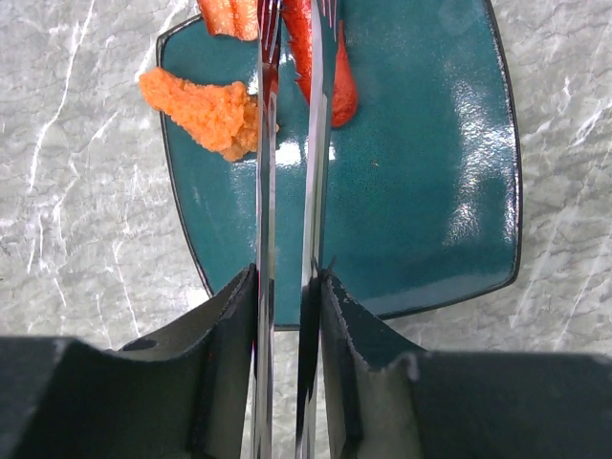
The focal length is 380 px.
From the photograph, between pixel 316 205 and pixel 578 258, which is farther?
pixel 578 258

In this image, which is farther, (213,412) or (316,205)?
(316,205)

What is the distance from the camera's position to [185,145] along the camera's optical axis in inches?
8.26

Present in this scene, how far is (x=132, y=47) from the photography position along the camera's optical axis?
225 millimetres

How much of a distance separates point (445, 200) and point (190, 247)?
0.477 ft

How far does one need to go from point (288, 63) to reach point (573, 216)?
18.3 centimetres

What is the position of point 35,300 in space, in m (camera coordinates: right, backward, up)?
(-0.186, -0.256, -0.048)

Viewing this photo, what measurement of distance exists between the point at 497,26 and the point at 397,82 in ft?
0.214

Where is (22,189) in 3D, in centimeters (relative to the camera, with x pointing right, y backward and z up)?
(-18.7, -24.6, 2.8)

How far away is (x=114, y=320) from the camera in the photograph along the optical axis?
0.825ft

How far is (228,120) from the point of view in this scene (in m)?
0.178

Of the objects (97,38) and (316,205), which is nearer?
(316,205)

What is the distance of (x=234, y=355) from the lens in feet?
0.296

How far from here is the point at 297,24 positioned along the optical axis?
0.464 feet

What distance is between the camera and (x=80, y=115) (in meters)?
0.235

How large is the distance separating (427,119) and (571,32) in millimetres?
91

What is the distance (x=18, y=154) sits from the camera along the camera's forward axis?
0.796ft
